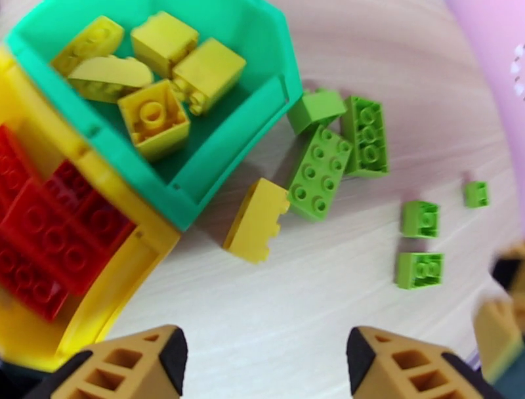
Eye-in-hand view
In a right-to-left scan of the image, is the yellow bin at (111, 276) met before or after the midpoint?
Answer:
after
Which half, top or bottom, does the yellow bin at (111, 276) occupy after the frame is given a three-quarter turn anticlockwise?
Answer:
top
